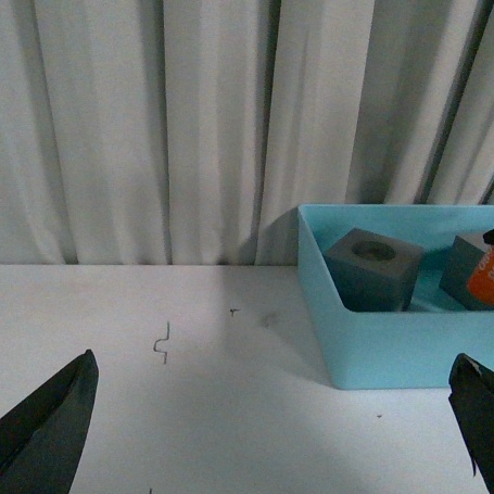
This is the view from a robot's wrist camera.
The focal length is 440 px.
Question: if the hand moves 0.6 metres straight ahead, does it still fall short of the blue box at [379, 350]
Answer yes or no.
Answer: no

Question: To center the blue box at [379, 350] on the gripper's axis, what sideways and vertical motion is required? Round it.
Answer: Go 0.13 metres right and 0.20 metres down.

